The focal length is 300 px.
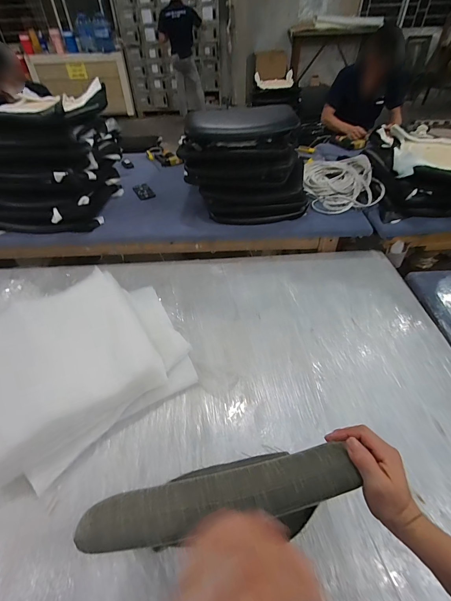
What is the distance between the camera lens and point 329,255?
1.350 meters

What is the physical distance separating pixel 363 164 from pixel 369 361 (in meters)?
1.013

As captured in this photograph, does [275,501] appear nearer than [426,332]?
Yes

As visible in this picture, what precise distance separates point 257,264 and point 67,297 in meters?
0.769

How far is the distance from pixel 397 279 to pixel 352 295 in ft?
0.760

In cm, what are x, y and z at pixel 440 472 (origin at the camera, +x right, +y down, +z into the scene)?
(52.6, 42.2, 73.6)

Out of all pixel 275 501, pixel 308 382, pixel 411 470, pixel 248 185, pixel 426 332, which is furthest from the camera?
pixel 248 185

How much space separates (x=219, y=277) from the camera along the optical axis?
4.158 ft

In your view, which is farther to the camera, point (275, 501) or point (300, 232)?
point (300, 232)

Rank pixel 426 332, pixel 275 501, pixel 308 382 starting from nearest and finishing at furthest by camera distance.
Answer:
1. pixel 275 501
2. pixel 308 382
3. pixel 426 332

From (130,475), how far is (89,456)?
0.419 feet

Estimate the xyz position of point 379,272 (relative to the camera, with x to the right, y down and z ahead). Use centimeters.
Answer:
(65.0, -11.7, 126.7)

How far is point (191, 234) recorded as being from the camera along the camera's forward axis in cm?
138.5

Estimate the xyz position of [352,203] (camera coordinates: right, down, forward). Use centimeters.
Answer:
(57.8, -44.3, 136.7)

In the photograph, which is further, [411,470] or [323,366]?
[323,366]

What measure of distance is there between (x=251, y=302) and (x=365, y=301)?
439 millimetres

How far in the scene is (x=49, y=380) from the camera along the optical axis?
30.19 inches

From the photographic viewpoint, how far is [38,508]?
0.714 m

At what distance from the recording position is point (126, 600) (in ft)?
1.964

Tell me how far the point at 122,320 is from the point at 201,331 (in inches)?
10.77

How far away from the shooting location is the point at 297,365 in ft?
3.179

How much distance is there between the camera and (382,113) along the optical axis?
2036 millimetres

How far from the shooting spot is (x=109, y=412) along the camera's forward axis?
805 millimetres
